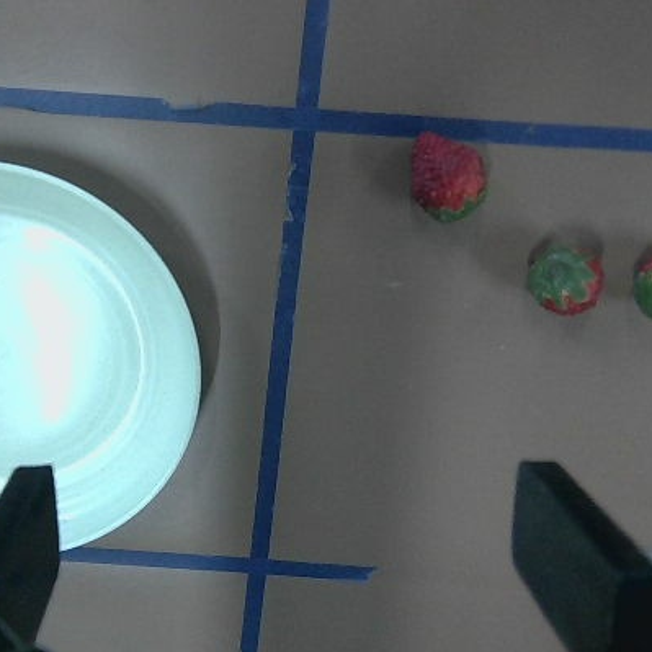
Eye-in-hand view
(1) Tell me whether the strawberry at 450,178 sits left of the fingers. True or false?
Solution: false
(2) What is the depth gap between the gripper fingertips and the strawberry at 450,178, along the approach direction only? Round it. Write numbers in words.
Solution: seven inches
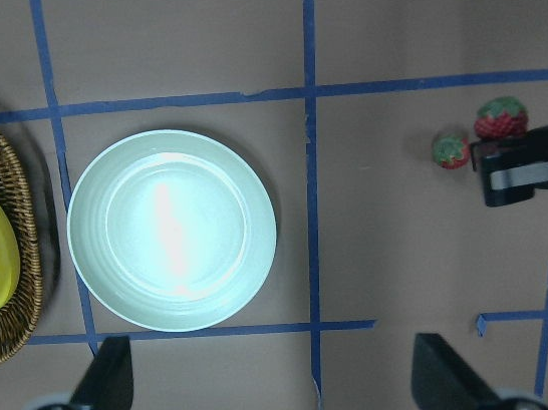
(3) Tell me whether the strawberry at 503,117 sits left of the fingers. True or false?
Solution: false
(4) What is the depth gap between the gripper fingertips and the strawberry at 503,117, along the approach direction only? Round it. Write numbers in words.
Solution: six inches
